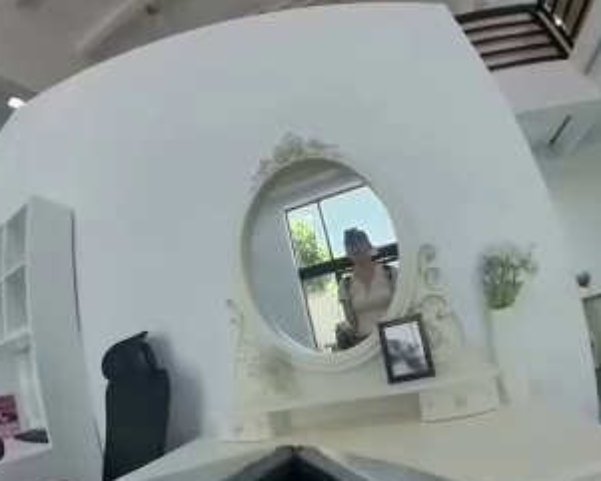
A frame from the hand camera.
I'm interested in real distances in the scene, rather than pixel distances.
- Tell me how far it is between the spot at (172, 426) and the spot at (324, 418). Tell me briefly.
- About 63.2 cm apart.
- camera to the spot at (150, 256) distance pls
Tell me briefly.
- 115.3 cm, roughly.
- Along the viewing direction, how far away is the spot at (216, 142)? Tell me briefly.
- Roughly 115.3 cm from the viewpoint.
- Say whether the spot at (426, 370) sits closer to the lens than the spot at (164, 176) does.
- yes
- checking depth order, the spot at (324, 418) or the spot at (172, 426) nearer the camera? Answer in a sentence.
- The spot at (324, 418) is closer.
